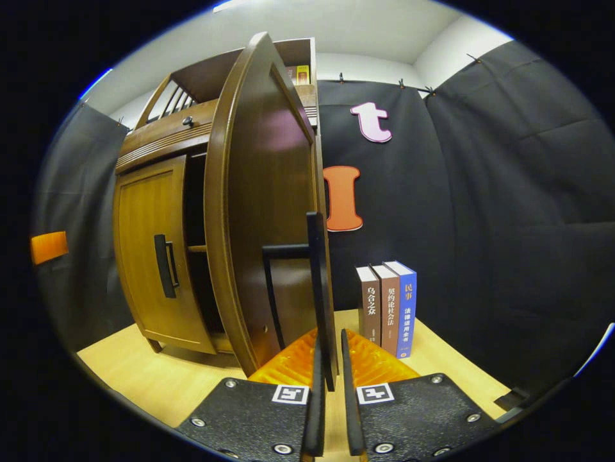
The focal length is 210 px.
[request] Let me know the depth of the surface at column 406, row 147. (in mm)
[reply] 853
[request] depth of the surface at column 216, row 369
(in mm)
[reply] 419
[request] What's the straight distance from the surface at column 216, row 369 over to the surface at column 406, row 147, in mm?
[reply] 1269
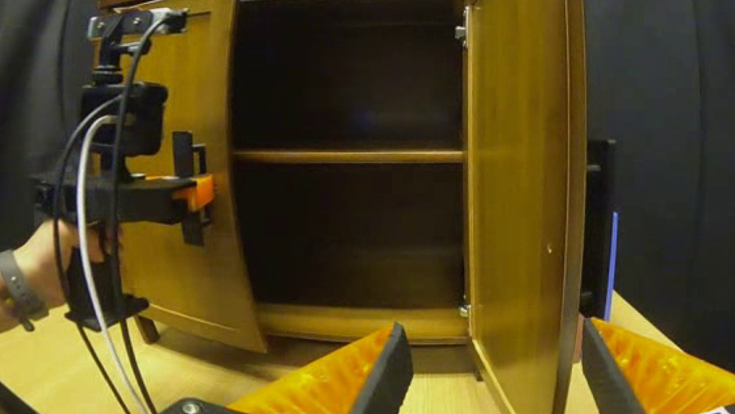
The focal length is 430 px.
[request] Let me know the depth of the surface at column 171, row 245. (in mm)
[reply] 585
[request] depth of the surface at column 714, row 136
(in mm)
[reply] 813
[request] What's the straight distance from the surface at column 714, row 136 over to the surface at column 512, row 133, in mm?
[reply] 952
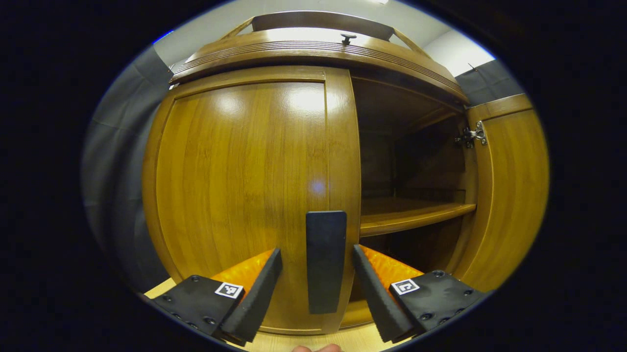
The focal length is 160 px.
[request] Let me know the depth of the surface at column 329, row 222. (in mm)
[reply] 129
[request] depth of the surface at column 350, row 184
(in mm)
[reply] 148
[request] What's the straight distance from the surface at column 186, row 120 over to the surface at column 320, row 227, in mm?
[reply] 203
